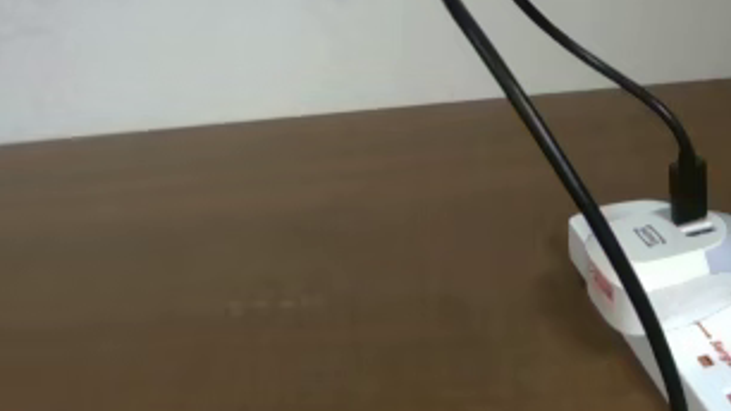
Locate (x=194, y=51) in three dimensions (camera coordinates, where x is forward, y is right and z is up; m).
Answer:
(0.622, -0.132, 0.121)

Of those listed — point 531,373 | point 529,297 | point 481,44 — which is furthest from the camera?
point 529,297

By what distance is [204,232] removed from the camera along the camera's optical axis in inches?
19.81

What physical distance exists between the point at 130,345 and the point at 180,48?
0.287 meters

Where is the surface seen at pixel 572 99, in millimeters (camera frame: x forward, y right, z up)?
(592, 162, 83)

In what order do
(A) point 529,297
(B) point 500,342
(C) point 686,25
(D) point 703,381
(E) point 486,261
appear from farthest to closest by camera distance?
(C) point 686,25 → (E) point 486,261 → (A) point 529,297 → (B) point 500,342 → (D) point 703,381

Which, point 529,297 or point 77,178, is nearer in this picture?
point 529,297

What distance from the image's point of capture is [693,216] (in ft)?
1.056

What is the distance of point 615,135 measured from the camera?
52.9cm

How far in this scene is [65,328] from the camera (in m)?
0.436

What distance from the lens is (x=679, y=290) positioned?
12.13 inches

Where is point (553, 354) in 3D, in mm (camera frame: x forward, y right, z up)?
(353, 87, -69)

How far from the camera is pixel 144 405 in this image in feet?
1.224

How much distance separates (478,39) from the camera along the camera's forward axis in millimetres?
202

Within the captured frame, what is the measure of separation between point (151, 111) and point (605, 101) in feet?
1.197

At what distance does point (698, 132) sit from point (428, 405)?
29.9 centimetres

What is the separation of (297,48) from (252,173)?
0.112 metres

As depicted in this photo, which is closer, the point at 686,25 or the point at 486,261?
the point at 486,261

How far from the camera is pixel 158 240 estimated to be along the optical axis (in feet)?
1.650

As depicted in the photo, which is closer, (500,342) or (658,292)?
(658,292)

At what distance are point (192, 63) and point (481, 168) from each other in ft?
0.839

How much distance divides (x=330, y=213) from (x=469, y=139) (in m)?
0.126

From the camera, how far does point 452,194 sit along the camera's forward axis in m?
0.495
